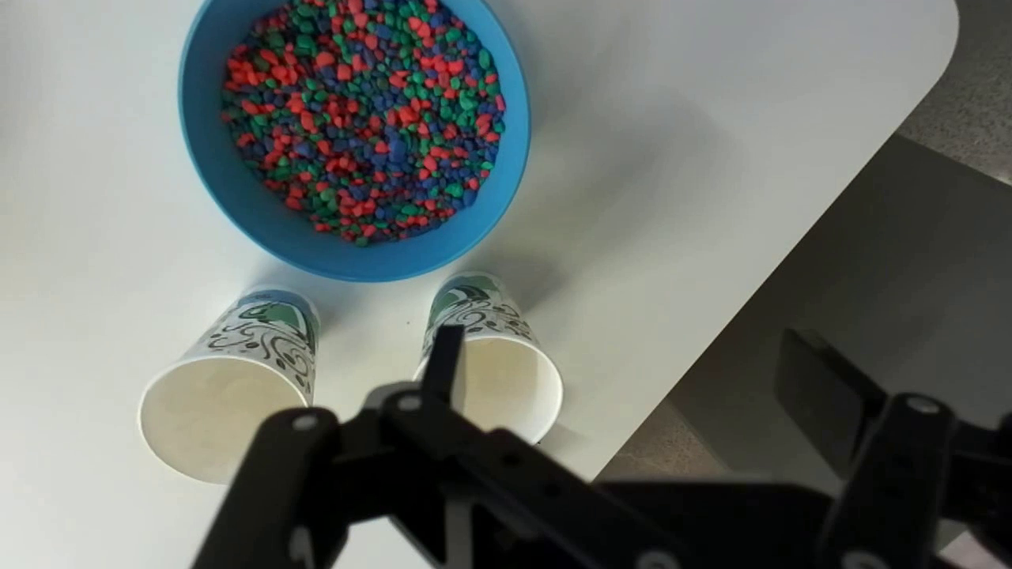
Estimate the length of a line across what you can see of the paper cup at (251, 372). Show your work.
Physical span ≈ 12.4 cm
Edges: (161, 459), (316, 312)
Span in pixels = sqrt((316 - 161)^2 + (459 - 312)^2) = 214 px
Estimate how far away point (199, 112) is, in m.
0.293
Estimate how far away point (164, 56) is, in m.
0.329
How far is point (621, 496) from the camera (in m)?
0.088
